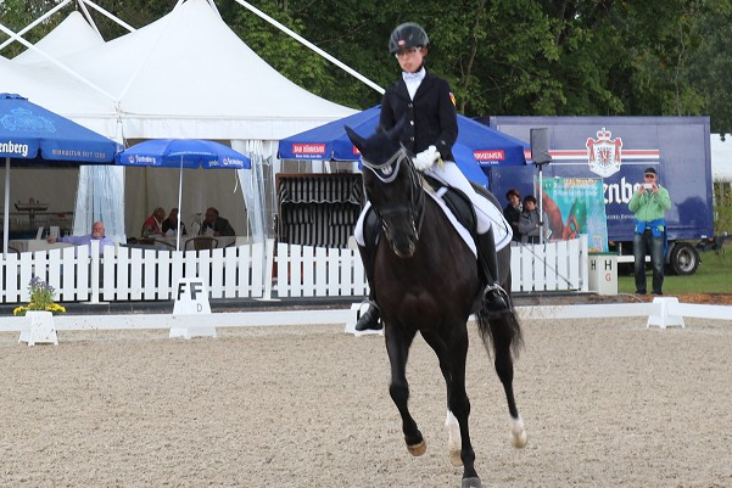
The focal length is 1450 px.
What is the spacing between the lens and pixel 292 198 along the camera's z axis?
86.6 feet

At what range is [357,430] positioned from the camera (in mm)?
10861

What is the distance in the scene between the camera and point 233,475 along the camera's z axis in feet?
29.4

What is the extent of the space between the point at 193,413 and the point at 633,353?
6443mm

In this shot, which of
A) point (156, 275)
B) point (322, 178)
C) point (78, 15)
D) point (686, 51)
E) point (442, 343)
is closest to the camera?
point (442, 343)

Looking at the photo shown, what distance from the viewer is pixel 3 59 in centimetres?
2664

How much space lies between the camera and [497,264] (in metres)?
9.48

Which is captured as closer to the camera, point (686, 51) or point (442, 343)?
point (442, 343)

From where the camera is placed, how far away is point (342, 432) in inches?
423

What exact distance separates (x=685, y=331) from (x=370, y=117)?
5836 millimetres

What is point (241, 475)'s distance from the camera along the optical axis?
897 cm

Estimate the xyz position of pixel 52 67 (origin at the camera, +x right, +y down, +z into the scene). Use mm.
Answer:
(-6063, -3421, 27992)

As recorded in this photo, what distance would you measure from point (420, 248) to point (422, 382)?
5624mm

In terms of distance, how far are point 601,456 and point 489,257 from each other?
1573 mm

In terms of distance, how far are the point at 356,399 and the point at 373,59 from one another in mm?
24827

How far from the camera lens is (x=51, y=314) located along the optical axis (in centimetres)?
1855

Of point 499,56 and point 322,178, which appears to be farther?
point 499,56

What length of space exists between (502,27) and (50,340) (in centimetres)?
2026

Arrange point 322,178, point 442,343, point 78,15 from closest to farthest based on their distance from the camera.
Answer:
1. point 442,343
2. point 322,178
3. point 78,15

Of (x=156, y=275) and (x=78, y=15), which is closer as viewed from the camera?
(x=156, y=275)

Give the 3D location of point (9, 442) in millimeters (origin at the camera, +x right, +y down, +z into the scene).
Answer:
(-2540, 1412, 10359)

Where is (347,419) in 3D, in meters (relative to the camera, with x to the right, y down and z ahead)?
(-0.14, 1.38, 11.46)

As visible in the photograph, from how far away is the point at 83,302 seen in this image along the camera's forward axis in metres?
22.1
